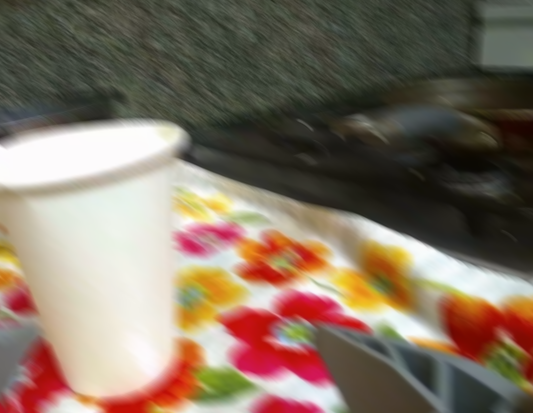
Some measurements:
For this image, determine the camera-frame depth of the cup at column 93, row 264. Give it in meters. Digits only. 0.139
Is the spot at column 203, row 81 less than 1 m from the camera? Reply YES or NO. YES
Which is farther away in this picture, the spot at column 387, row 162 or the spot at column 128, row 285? spot at column 387, row 162
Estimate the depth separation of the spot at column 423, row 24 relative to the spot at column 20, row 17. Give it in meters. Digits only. 0.531
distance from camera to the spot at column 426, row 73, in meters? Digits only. 1.075
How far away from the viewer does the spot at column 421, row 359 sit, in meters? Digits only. 0.089
